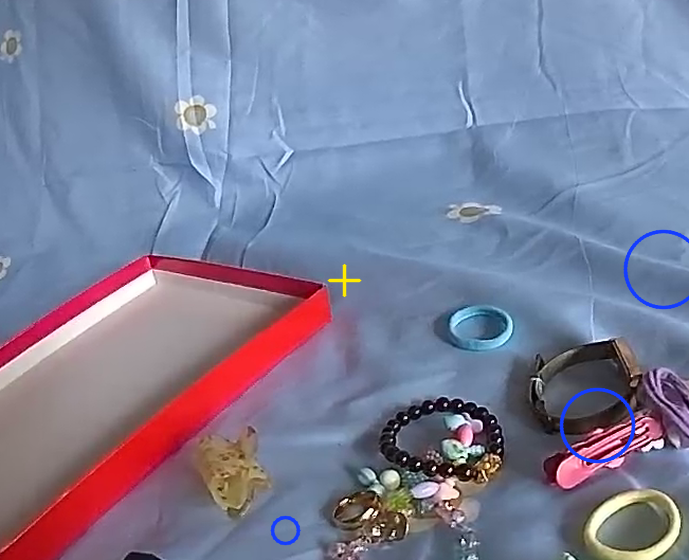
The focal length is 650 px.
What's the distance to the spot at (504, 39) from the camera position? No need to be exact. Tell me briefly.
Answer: Maybe 0.61 m.
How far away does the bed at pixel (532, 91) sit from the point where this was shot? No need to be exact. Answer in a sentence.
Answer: I'd estimate 0.59 m.
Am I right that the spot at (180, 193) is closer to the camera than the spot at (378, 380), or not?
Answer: No
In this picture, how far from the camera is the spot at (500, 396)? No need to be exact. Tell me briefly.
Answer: Close to 0.33 m.
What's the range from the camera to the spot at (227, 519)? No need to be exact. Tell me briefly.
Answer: About 0.29 m.
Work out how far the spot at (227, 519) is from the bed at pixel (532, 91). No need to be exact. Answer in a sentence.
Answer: I'd say 0.48 m.
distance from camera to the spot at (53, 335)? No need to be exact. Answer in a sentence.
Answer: It's roughly 0.50 m from the lens.
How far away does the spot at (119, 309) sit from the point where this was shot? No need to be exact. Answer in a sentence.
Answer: I'd estimate 0.55 m.
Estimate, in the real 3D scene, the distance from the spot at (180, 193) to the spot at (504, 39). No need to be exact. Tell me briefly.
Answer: About 0.37 m.
